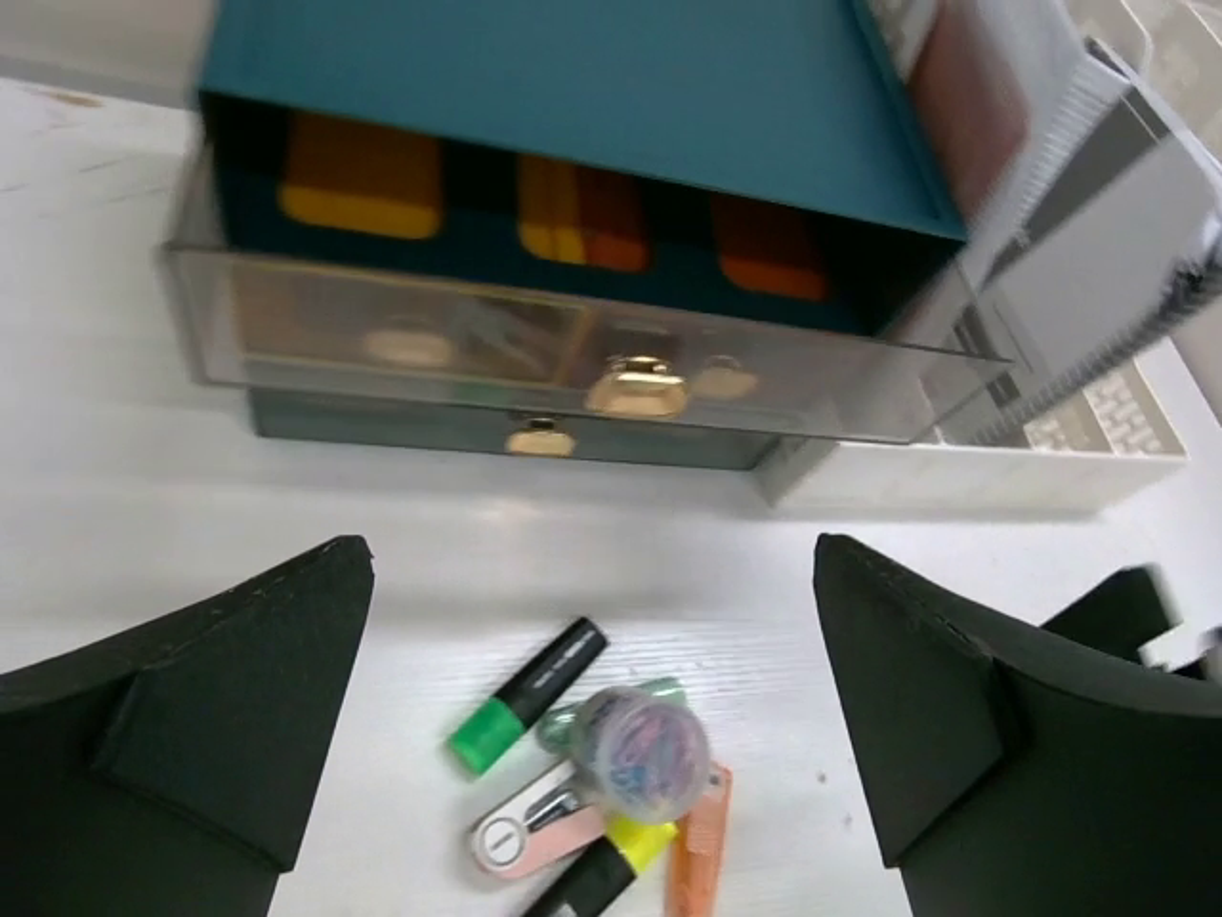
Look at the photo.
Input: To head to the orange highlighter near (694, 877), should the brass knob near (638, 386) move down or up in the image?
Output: down
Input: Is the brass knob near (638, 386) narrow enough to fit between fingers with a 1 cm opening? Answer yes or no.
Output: no
